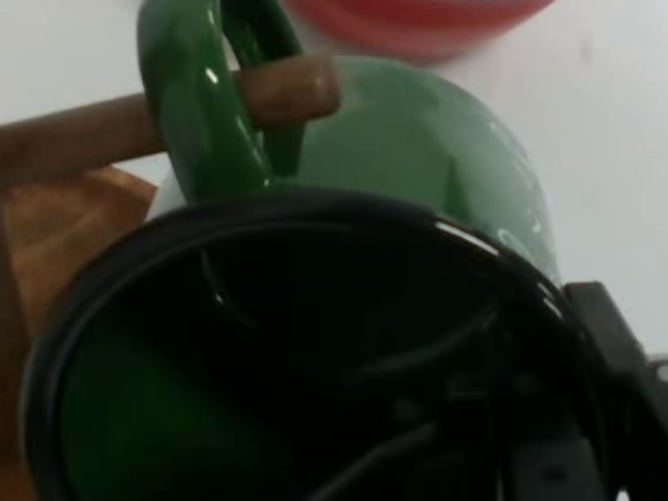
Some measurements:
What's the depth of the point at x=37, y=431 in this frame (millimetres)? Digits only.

165

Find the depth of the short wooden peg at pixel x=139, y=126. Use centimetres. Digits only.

17.3

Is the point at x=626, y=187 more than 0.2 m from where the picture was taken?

yes

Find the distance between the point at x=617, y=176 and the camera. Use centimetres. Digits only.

37.1

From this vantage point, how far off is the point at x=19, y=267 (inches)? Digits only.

12.2

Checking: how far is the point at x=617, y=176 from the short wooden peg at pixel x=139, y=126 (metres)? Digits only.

0.234

